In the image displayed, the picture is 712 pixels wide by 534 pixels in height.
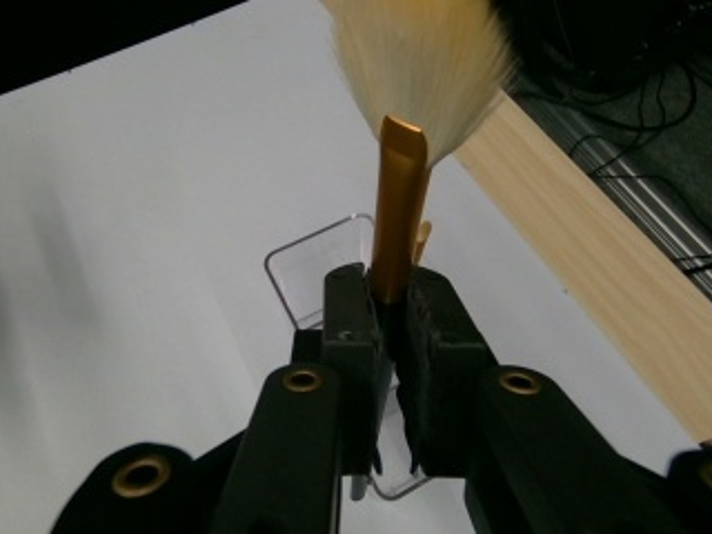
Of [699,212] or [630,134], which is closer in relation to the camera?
[699,212]

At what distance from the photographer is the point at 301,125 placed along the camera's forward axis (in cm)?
41.3

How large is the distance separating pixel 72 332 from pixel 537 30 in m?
1.494

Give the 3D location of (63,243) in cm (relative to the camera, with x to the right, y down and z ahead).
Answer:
(-22.5, -1.8, 36.1)

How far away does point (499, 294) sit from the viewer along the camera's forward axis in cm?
34.8

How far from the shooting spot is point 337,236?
10.11 inches

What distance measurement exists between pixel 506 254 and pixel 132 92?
0.353 meters

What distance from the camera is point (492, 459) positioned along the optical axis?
0.221 ft

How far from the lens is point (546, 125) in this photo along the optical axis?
1.458 meters

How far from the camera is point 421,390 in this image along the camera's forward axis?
7.7 cm

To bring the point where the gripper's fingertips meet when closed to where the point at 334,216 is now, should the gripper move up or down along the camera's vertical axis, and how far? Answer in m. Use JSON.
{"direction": "up", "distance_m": 0.045}

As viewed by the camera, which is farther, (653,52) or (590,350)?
(653,52)

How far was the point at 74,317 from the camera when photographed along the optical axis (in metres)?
0.335

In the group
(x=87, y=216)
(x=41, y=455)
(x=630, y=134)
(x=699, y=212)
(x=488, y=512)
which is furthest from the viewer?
(x=630, y=134)

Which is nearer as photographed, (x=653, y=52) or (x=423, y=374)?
(x=423, y=374)

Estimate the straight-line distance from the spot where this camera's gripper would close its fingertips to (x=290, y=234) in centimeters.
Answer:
26.1

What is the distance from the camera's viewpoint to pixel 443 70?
0.078 metres

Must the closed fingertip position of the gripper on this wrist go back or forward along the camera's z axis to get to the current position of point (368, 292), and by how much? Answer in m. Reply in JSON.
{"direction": "back", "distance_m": 0.018}

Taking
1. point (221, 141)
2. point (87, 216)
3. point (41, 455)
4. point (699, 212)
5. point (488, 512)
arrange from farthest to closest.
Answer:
1. point (699, 212)
2. point (221, 141)
3. point (87, 216)
4. point (41, 455)
5. point (488, 512)

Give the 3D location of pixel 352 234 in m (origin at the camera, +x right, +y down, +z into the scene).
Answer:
(-0.002, -0.017, 0.261)

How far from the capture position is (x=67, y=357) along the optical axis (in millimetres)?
322

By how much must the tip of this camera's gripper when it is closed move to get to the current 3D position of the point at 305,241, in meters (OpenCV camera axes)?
(-0.029, -0.020, 0.135)

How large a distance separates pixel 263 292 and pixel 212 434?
10.1 cm

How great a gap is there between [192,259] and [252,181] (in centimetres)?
8.0

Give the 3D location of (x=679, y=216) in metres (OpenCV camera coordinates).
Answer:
(0.866, -0.134, 1.329)

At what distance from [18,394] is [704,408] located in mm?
466

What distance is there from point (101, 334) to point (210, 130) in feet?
0.629
